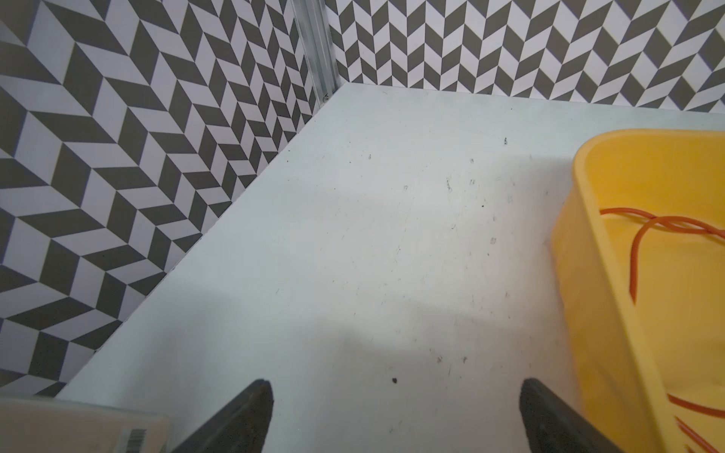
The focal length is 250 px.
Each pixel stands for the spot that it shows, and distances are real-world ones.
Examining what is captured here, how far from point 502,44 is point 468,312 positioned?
0.375m

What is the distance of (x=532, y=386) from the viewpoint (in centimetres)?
8.9

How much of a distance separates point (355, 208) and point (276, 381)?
0.536ft

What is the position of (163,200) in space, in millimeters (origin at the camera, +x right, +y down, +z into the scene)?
(-247, -49, 275)

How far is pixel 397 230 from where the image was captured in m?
0.250

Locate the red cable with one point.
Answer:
[633, 271]

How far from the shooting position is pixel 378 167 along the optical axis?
0.311m

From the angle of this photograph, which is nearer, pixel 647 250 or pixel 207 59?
pixel 647 250

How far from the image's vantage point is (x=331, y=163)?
1.065 feet

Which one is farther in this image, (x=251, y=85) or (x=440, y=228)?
(x=251, y=85)

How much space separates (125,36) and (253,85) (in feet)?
0.463

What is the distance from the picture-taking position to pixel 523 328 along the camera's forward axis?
19.0 cm

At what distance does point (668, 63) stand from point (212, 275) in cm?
58.3

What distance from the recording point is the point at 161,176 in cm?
27.0

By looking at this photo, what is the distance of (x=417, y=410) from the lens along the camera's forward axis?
0.167m

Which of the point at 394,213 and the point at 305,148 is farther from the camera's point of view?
the point at 305,148

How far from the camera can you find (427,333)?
192 millimetres

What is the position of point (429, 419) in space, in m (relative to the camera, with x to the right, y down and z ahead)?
(0.024, 0.103, 0.165)
